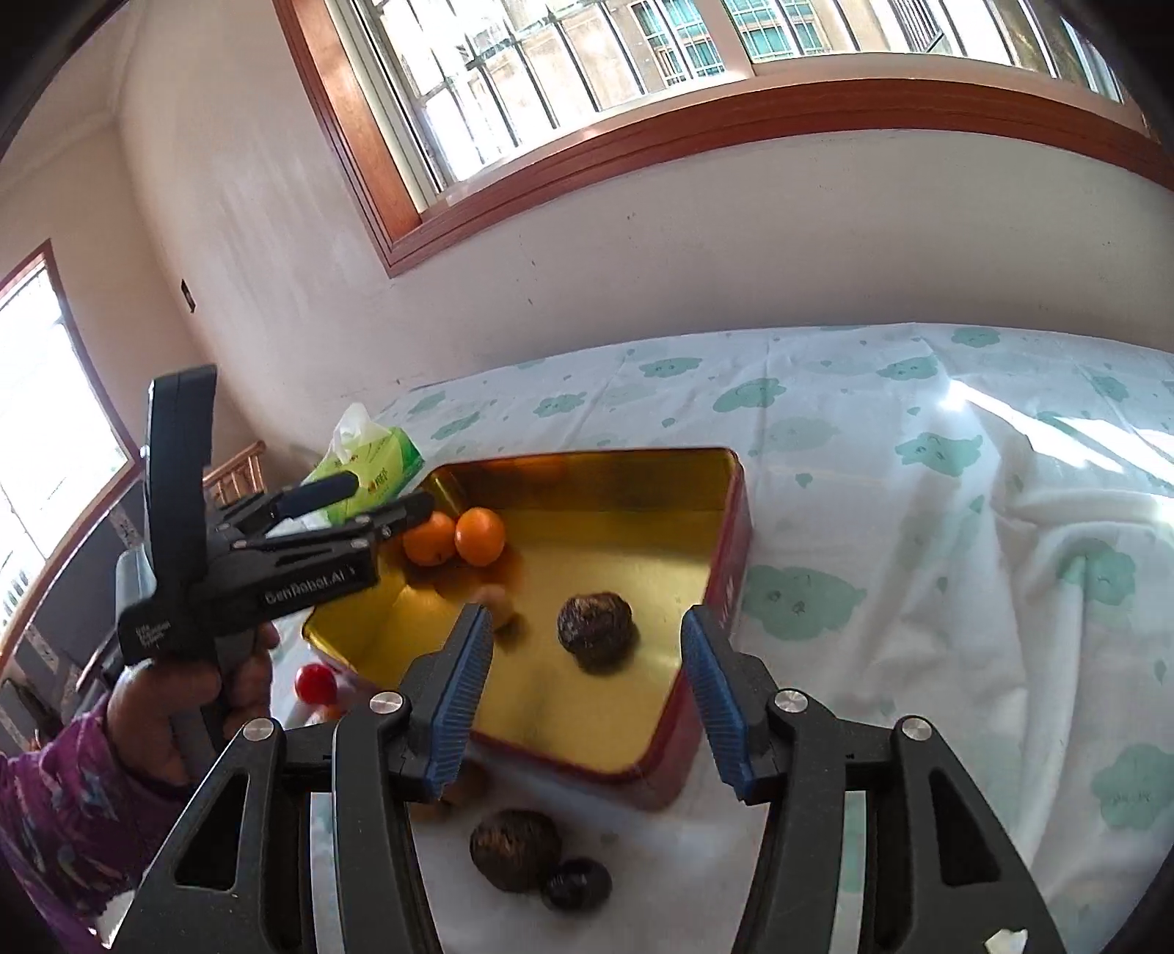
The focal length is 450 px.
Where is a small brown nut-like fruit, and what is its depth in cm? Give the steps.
Location: (596, 630)
Opposite edges: (557, 635), (634, 626)
Span in pixels = √((634 - 557)² + (635 - 626)²) = 78 px
Physical span ≈ 3.8 cm
Depth = focal length · physical span / span in pixels = 450 · 3.8 / 78 = 21.9 cm
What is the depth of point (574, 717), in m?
0.196
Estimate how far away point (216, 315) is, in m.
1.470
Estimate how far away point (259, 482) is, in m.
1.045
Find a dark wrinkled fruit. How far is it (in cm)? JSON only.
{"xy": [515, 846], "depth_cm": 13.0}
